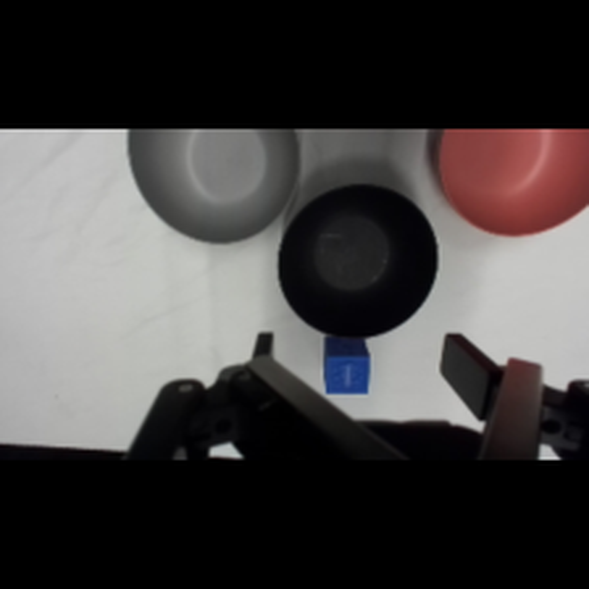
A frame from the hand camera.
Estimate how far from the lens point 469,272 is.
Approx. 0.409 metres
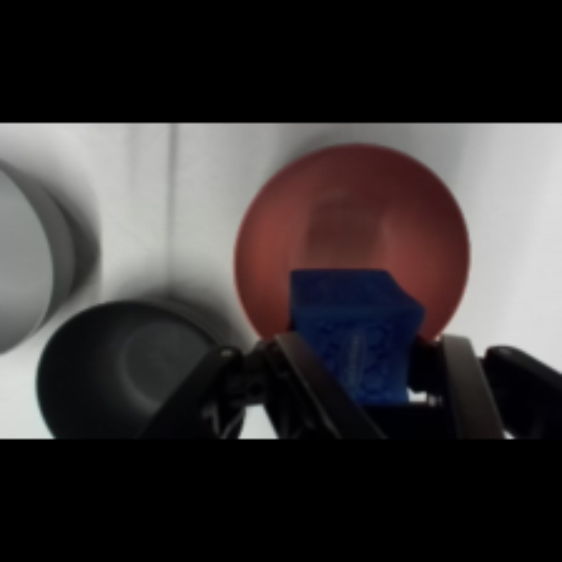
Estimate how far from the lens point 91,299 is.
Approx. 0.295 metres
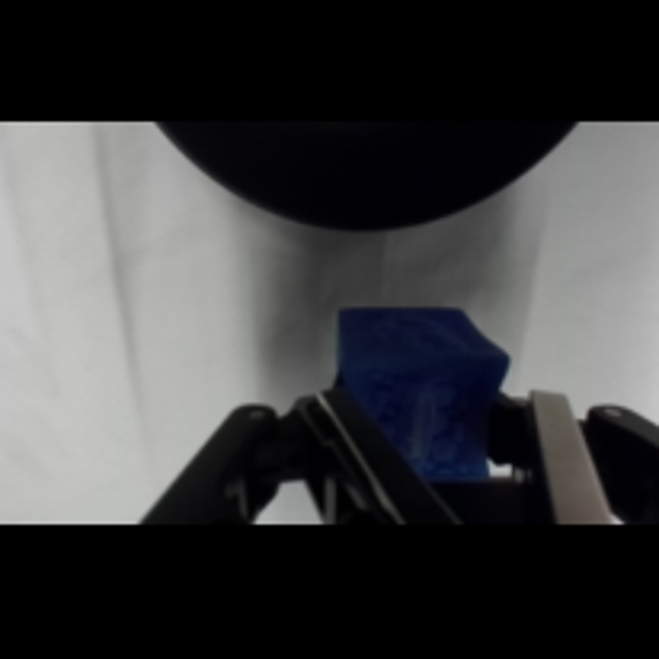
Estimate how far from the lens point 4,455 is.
Approx. 0.234 metres
